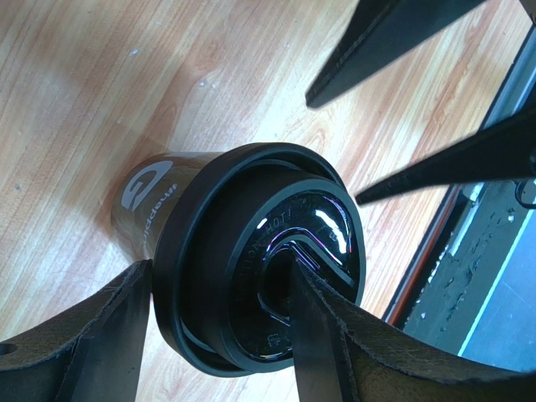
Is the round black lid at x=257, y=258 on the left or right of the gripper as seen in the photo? right
